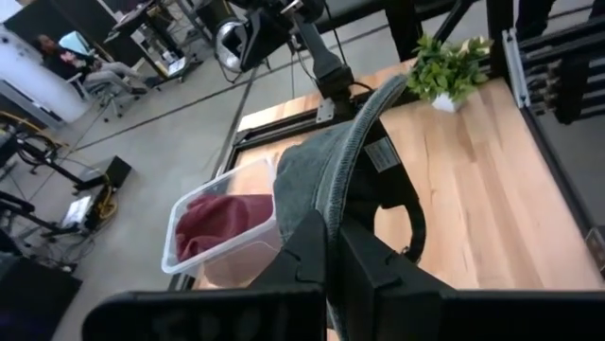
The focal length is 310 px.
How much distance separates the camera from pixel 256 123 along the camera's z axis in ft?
3.365

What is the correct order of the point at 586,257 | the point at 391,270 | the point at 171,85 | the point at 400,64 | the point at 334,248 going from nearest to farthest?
the point at 391,270
the point at 334,248
the point at 586,257
the point at 400,64
the point at 171,85

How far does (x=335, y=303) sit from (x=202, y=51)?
517.7cm

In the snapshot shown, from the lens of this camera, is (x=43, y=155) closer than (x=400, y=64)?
No

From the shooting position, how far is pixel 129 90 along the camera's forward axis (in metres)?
4.639

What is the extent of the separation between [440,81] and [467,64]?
70 millimetres

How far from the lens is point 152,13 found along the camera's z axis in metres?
4.191

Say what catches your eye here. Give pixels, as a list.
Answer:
- grey hat (325, 162)

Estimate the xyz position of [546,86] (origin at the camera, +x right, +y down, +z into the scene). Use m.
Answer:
(0.503, -0.180, 0.629)

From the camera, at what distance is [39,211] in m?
3.496

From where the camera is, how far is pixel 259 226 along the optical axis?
0.514 meters

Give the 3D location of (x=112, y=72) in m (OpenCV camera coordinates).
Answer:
(-2.866, -1.495, 4.492)

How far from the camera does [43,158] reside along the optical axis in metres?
2.846

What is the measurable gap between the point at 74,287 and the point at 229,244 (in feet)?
8.734

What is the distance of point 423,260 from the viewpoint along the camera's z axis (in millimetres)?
504

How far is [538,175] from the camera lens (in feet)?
1.652

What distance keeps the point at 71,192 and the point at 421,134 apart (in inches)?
157.81

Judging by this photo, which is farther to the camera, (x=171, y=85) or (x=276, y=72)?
(x=171, y=85)
